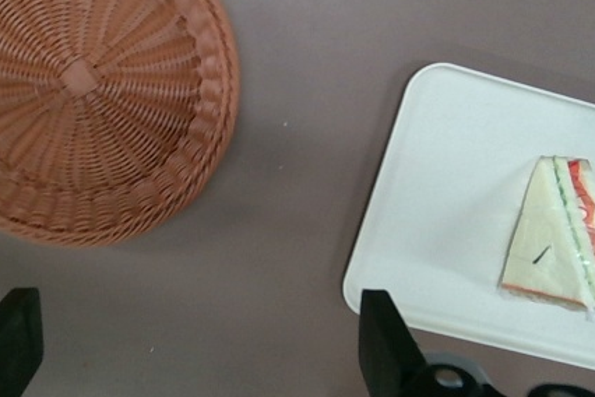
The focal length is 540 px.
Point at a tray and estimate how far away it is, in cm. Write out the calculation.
Location: (472, 130)
Opposite edges: (507, 349), (576, 99)
Apparent span = √((576 - 507)² + (349 - 99)²) = 259 px
Real span ≈ 26.8 cm
Depth = focal length × real span / apparent span = 540 × 26.8 / 259 = 55.9 cm
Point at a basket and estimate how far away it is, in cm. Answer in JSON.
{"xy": [66, 63], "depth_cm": 49.6}
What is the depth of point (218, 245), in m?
0.542
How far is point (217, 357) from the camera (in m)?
0.564
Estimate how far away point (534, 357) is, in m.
0.572
